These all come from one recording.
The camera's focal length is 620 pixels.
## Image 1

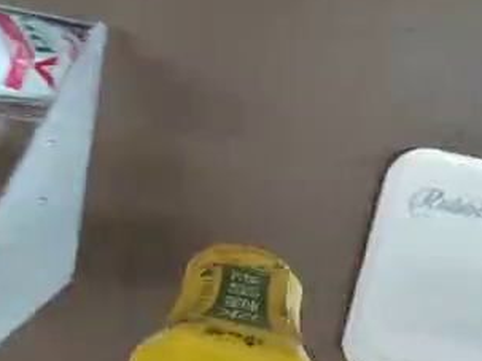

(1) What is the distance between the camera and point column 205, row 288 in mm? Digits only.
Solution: 244
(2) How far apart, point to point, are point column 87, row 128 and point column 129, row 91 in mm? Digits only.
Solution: 51
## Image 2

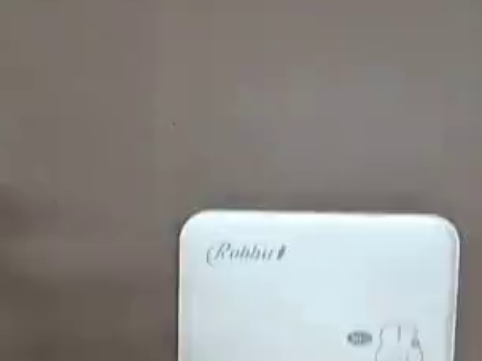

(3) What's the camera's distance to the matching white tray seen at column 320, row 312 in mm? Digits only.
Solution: 676
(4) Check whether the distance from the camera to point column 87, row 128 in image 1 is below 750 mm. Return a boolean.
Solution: true
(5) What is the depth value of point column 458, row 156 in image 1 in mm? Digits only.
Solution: 553
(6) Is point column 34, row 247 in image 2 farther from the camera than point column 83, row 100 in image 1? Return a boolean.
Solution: true
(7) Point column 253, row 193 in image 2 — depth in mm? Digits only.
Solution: 678
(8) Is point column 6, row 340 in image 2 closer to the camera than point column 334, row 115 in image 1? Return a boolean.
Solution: false
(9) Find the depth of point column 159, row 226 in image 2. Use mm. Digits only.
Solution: 678
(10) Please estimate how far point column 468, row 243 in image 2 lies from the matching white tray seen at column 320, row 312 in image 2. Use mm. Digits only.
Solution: 181
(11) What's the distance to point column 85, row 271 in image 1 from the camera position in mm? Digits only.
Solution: 588
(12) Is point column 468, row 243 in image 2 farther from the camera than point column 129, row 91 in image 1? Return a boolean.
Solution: true
